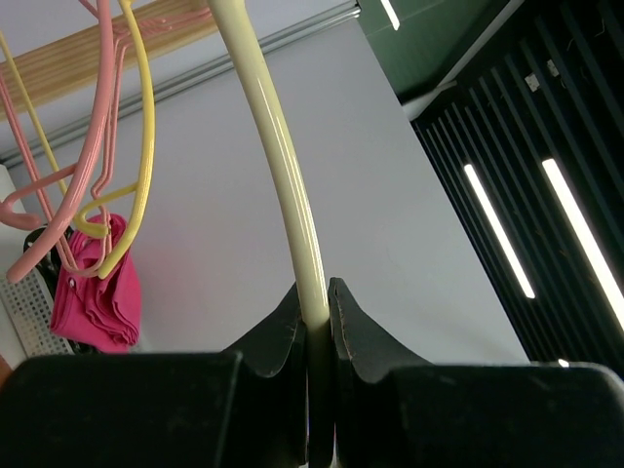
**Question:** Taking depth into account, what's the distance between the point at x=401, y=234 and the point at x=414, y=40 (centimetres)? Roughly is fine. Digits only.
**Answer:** 136

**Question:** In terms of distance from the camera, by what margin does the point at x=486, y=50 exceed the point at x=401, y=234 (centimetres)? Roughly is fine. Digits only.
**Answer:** 137

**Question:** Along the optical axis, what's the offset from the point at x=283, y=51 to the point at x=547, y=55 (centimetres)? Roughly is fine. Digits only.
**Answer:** 109

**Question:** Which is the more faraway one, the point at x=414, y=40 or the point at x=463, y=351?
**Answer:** point at x=414, y=40

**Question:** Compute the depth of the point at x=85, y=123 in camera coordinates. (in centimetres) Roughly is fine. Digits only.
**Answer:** 93

